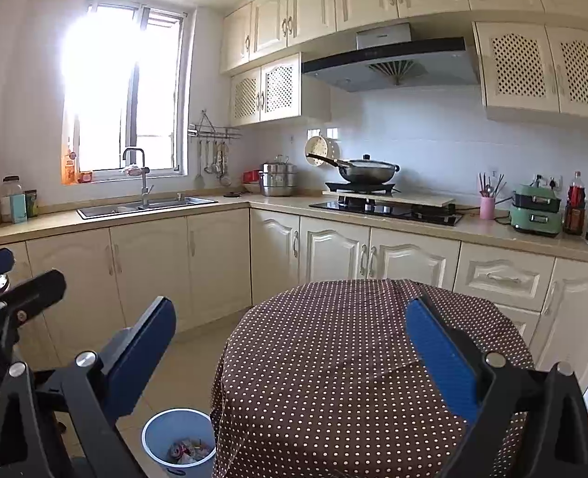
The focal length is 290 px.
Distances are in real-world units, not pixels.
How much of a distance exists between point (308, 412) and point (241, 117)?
2116mm

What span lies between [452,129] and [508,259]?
857mm

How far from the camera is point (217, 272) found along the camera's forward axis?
1642 millimetres

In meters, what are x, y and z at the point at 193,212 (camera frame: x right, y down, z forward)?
(-0.530, -0.137, 1.449)

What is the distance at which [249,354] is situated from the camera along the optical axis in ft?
1.449

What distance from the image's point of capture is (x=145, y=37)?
1.521 m

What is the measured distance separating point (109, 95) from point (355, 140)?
5.667ft

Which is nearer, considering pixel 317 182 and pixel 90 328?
pixel 90 328

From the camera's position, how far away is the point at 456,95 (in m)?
1.282

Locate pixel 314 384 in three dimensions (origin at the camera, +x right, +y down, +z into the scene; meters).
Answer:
(0.030, 0.209, 0.375)

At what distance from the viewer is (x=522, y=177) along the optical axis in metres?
1.127

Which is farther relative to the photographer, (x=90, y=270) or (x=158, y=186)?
(x=158, y=186)

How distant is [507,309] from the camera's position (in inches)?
33.92

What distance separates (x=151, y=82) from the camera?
1717 mm

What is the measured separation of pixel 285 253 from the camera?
1601 mm

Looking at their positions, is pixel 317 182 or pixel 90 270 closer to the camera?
pixel 90 270

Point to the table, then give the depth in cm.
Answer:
(337,354), 44.4 cm

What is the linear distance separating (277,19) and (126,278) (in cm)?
179.4
